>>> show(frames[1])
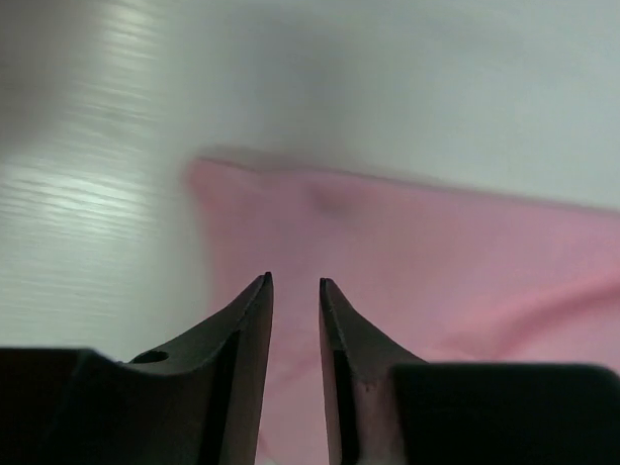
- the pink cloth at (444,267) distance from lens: 25.7 centimetres
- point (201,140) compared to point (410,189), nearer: Point (201,140)
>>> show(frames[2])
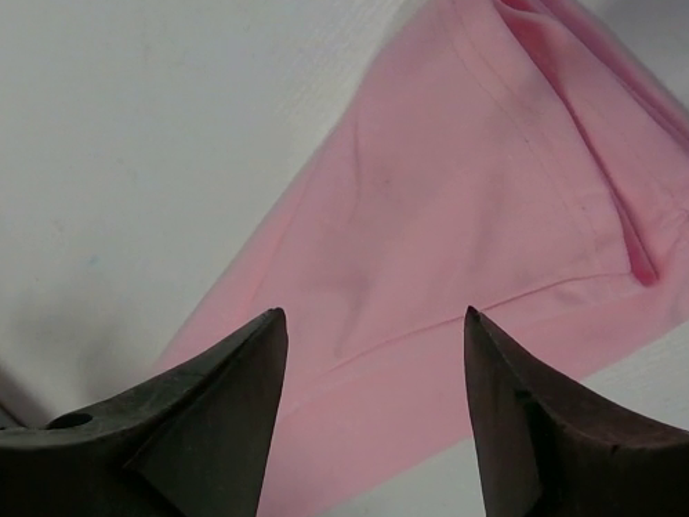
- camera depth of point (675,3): 16.2 centimetres
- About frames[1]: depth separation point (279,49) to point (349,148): 2.8 centimetres
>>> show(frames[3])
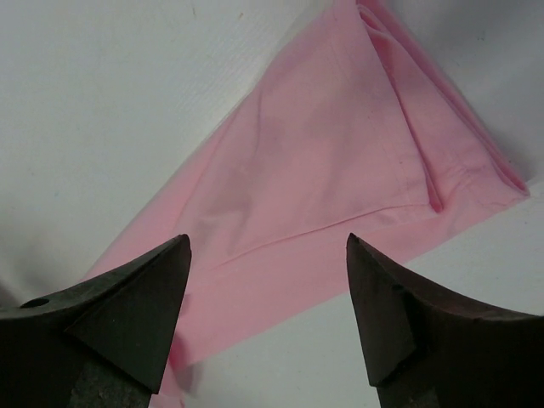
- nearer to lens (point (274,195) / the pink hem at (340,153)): The pink hem at (340,153)
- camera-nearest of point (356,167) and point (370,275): Point (370,275)
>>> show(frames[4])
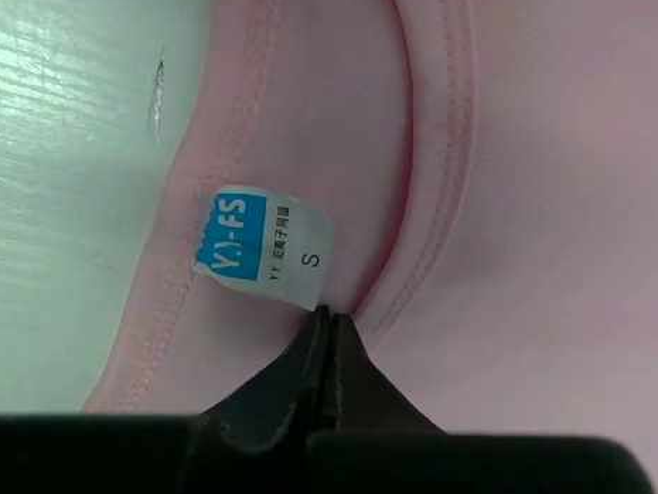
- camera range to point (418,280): 14.7 centimetres
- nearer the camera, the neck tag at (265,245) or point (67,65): Point (67,65)
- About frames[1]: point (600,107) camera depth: 24.1 centimetres
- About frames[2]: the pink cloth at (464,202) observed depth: 23.4 centimetres
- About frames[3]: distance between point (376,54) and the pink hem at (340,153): 6.4 centimetres
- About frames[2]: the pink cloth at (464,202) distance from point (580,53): 7.7 centimetres
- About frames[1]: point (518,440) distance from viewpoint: 2.9 centimetres
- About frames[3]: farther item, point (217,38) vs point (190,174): Point (190,174)
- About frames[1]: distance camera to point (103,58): 16.4 centimetres
